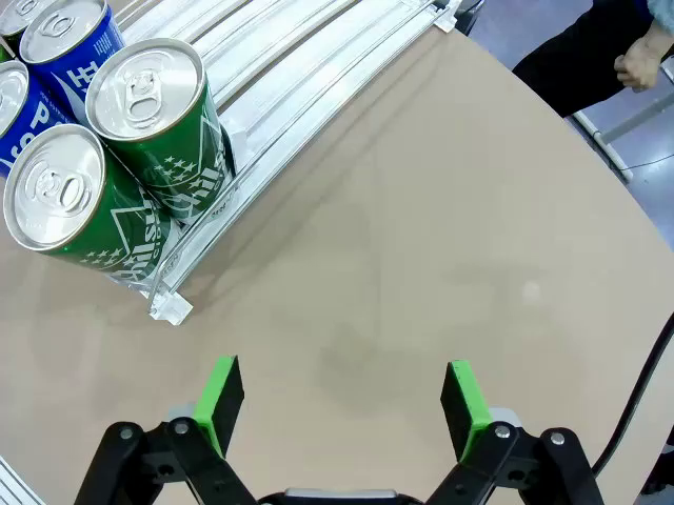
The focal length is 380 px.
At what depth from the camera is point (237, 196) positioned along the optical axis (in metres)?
0.263

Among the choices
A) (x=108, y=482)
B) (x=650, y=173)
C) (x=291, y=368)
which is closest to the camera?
(x=108, y=482)

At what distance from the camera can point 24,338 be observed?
0.225m

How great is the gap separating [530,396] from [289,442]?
19.9cm

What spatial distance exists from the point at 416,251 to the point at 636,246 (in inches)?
10.68

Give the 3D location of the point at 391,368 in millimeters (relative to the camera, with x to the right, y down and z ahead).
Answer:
(40, 77, 264)

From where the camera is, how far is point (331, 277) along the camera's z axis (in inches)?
10.52

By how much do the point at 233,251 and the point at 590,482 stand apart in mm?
244

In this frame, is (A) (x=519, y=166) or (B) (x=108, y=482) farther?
(A) (x=519, y=166)

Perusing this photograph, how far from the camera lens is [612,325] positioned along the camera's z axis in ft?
0.982

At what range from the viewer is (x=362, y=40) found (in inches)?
11.76

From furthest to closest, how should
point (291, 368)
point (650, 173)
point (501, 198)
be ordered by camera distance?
1. point (650, 173)
2. point (501, 198)
3. point (291, 368)

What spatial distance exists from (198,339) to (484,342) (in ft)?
0.702

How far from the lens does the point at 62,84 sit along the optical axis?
0.461 feet

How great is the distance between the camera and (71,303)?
0.776 feet

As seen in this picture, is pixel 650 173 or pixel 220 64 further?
pixel 650 173

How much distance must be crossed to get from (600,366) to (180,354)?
0.367 meters

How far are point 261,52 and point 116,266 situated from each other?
8.65 inches

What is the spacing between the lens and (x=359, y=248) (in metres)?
0.273

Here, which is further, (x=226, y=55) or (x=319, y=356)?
(x=226, y=55)

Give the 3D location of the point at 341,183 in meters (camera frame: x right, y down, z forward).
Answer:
(0.004, -0.059, 0.278)

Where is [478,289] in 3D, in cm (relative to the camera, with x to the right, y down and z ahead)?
(11.2, 2.2, 28.2)

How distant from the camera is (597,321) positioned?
0.974ft
